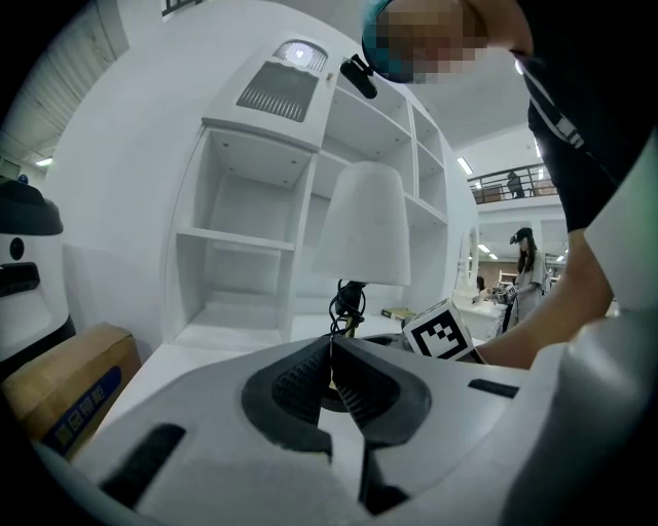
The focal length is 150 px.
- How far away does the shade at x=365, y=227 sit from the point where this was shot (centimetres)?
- 17.6 cm
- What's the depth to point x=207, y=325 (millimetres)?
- 339 mm
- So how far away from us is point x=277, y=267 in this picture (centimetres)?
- 55.6 cm
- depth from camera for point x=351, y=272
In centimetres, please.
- 17.0 cm
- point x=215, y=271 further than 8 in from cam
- yes
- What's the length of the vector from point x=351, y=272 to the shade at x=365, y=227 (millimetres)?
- 56 mm
